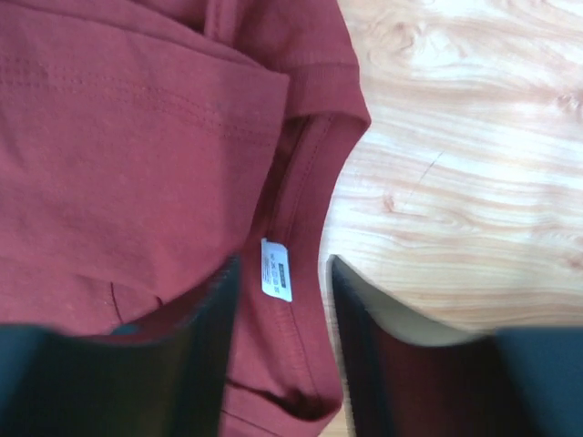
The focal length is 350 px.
The label stays where it is. Does the dark red t-shirt at (177, 132) need to be moved left or right to reach it? right
To put the label at the dark red t-shirt at (177, 132), which way in the frame must it move? Answer with up or down. up
